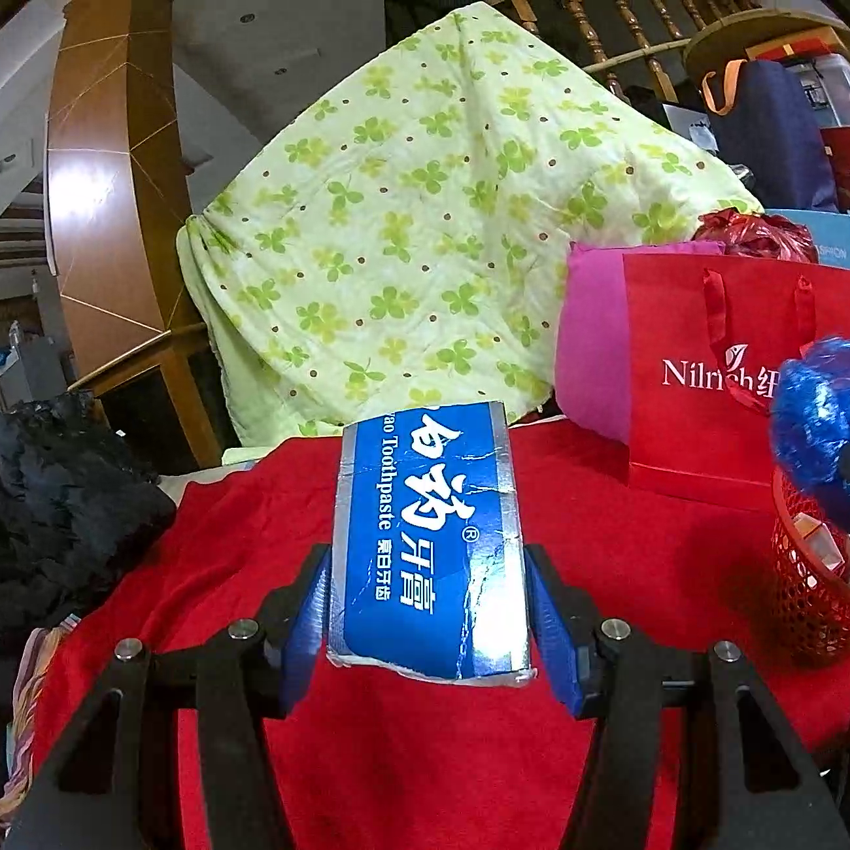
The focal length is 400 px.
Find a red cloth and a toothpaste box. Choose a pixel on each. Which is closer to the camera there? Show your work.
Red cloth: at (383, 760), depth ≈ 27.0 cm
Toothpaste box: at (426, 559), depth ≈ 10.2 cm
Compare the depths: 10.2 < 27.0
Closer to the camera: toothpaste box
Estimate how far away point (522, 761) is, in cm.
24.3
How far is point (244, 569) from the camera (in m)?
0.594
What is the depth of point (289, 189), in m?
0.925
